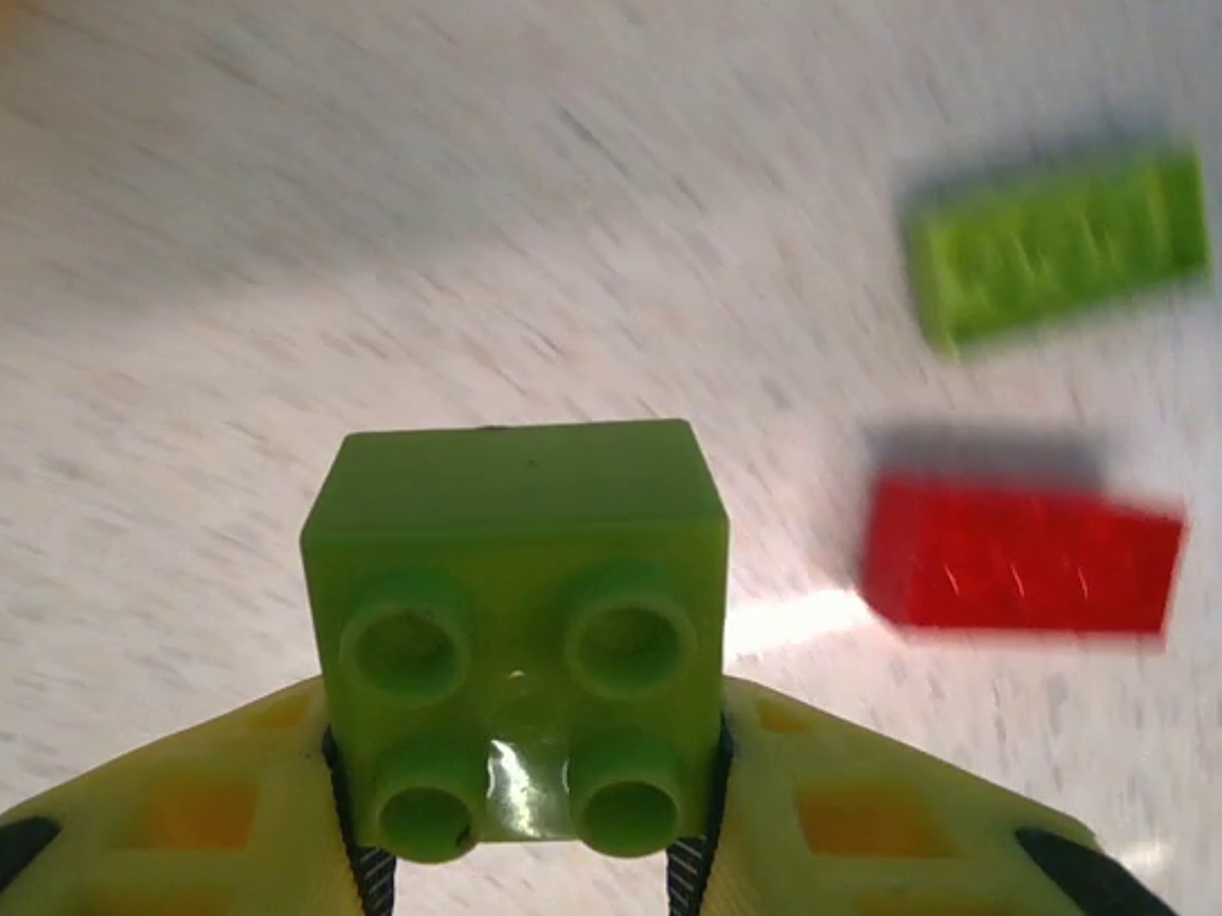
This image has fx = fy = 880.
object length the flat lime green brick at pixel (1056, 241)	65 mm
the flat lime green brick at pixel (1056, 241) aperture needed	35 mm
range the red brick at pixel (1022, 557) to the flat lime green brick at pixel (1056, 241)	70 mm
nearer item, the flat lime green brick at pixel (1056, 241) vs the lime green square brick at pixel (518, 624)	the lime green square brick
